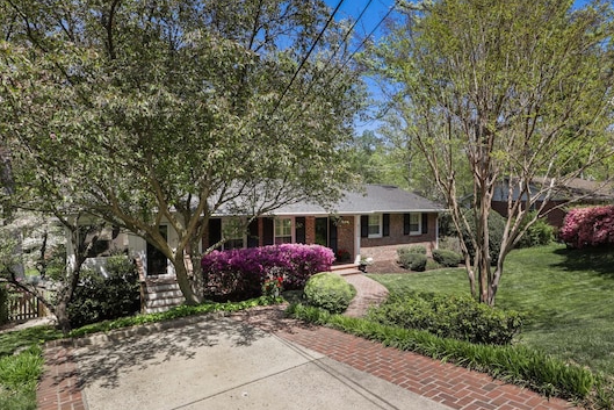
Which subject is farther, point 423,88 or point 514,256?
point 514,256

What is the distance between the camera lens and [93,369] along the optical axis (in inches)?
238

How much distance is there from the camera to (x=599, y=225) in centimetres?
1413

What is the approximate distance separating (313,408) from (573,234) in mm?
16019

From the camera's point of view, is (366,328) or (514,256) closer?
(366,328)

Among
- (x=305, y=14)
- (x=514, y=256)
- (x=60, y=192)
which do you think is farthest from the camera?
(x=514, y=256)

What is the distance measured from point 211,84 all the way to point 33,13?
3040 millimetres

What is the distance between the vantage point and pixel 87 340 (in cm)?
733

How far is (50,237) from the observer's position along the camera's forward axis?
10876 mm

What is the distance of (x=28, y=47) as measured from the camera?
6.24m

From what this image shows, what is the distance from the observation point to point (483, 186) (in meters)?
7.38

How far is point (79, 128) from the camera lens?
510 cm

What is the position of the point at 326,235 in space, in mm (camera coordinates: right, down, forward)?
(976, 1454, 17238)

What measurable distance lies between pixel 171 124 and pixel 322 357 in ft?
15.5

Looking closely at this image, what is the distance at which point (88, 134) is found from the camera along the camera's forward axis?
521 cm

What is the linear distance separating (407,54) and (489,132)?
2.44 metres

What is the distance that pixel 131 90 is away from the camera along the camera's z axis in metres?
6.16

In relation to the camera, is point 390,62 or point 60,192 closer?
point 60,192

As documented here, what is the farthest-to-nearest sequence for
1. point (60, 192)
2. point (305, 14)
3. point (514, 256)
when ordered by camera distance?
point (514, 256) > point (305, 14) > point (60, 192)

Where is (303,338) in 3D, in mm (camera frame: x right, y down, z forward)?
(-57, 2657, 7160)

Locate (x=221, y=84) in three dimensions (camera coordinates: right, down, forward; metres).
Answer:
(-1.63, -2.30, 6.96)

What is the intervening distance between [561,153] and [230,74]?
6437 millimetres

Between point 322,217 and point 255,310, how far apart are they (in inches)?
318
